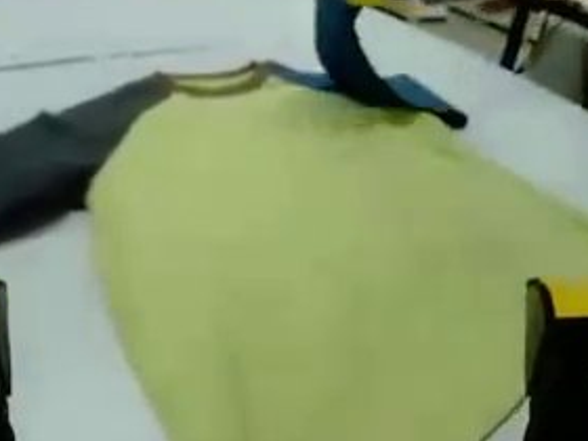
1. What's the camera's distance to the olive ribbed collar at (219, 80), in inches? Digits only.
17.9
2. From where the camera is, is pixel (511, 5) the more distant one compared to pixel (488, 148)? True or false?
false
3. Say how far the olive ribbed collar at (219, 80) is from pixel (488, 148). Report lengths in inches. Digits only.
11.7
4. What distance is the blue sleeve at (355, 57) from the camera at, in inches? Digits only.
16.5
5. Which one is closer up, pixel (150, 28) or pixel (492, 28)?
pixel (150, 28)
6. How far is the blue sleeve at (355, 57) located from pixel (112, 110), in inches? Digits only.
9.5
